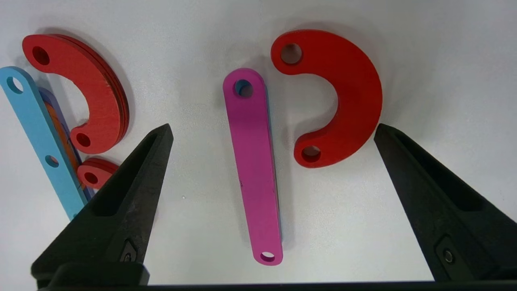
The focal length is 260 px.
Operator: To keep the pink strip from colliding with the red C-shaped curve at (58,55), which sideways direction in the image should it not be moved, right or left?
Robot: left
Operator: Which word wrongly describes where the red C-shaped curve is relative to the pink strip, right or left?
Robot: right
